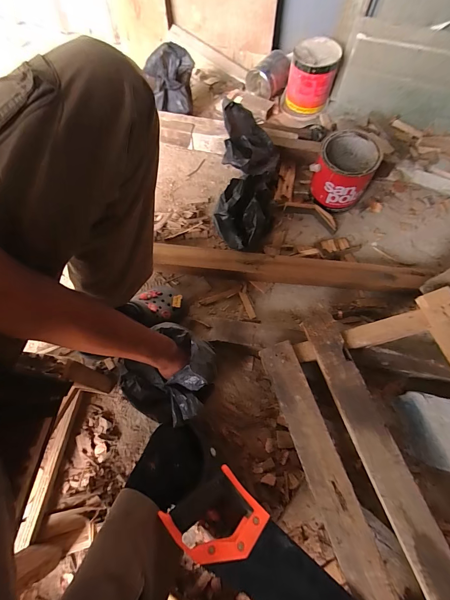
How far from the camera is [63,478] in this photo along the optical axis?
58.0 cm

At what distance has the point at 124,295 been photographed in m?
0.503

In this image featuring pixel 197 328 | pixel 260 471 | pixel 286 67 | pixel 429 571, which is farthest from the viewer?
pixel 286 67

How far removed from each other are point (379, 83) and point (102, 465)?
1332mm

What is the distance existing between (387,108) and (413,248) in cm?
50.7

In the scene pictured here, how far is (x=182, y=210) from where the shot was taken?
2.800ft

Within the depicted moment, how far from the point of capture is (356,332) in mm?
571

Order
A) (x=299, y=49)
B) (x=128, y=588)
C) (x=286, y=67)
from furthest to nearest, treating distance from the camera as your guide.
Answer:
(x=286, y=67) > (x=299, y=49) > (x=128, y=588)

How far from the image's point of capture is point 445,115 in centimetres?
95.9

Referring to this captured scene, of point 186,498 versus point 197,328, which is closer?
point 186,498

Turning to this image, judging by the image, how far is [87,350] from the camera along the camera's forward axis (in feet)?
1.268

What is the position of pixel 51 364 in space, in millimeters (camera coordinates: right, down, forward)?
(-267, 99, 457)

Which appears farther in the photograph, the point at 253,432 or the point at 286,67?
the point at 286,67

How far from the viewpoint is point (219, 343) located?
694 millimetres

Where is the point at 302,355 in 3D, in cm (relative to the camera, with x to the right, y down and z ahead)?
(15.1, 10.9, 57.5)

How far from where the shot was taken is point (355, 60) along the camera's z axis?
0.976 metres

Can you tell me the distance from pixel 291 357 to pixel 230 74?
1.112 metres

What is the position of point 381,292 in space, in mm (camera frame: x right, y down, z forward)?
(401, -20, 758)

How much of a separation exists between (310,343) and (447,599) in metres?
0.389

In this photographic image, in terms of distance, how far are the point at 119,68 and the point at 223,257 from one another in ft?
1.601

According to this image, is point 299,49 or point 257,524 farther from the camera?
point 299,49

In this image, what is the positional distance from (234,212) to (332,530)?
0.657 metres

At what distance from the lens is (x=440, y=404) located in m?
0.578
